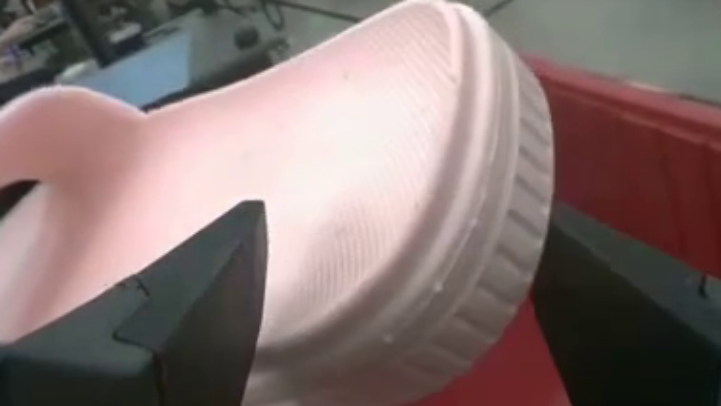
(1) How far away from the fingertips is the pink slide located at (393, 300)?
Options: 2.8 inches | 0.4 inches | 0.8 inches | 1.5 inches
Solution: 0.8 inches
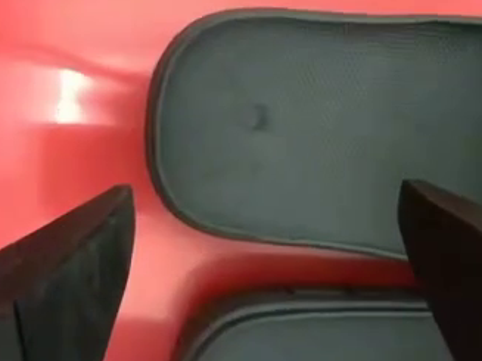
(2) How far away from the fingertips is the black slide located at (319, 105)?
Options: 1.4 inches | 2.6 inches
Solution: 2.6 inches
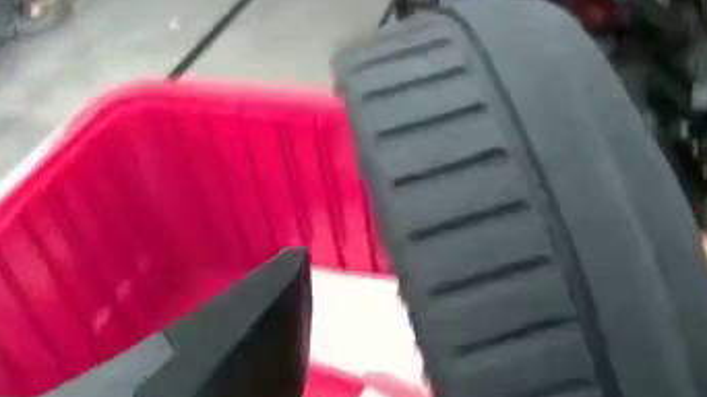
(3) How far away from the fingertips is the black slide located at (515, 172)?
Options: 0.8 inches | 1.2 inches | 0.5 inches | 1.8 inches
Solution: 1.8 inches
